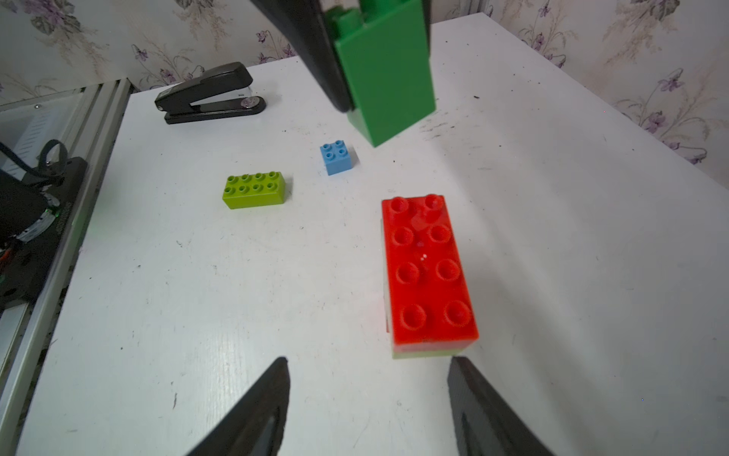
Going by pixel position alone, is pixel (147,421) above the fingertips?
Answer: no
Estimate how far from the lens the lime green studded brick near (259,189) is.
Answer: 28.9 cm
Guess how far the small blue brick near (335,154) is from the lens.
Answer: 31.8 cm
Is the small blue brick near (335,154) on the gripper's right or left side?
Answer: left
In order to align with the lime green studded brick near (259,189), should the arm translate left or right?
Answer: left
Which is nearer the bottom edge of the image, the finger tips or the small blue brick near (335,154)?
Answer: the finger tips
